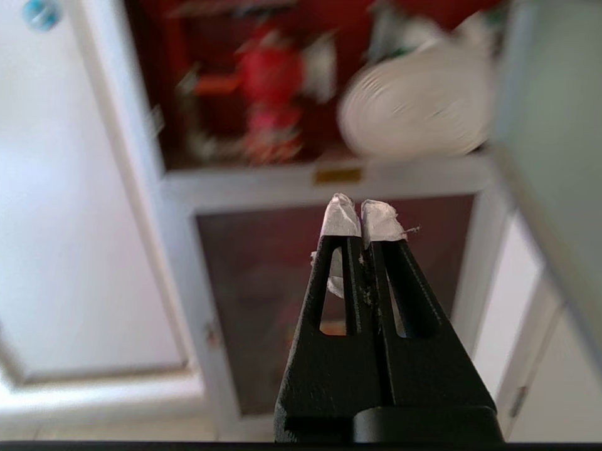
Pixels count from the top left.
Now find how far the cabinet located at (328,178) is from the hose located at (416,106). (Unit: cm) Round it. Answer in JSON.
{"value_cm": 20}
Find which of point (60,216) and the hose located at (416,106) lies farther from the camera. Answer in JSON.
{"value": "point (60,216)"}
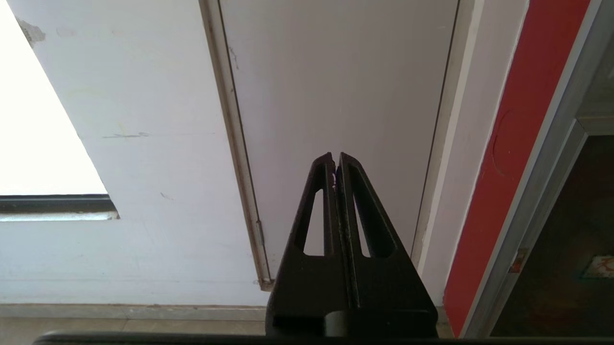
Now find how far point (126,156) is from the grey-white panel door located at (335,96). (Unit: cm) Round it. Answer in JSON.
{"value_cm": 61}
